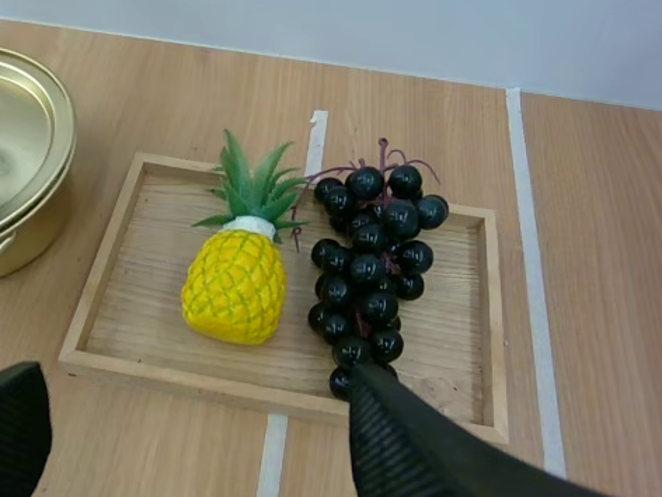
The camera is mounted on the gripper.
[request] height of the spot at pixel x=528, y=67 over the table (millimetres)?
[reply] 24 mm
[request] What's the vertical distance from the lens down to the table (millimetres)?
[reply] 338 mm
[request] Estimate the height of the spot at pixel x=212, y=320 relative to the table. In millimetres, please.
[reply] 55 mm
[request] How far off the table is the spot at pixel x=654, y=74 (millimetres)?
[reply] 34 mm
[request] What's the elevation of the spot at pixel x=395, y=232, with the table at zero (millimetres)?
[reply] 61 mm
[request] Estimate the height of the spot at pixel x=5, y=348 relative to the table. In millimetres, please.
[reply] 0 mm
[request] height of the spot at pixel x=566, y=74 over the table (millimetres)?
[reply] 22 mm
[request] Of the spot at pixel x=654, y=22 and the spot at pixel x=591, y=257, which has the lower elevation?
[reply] the spot at pixel x=591, y=257
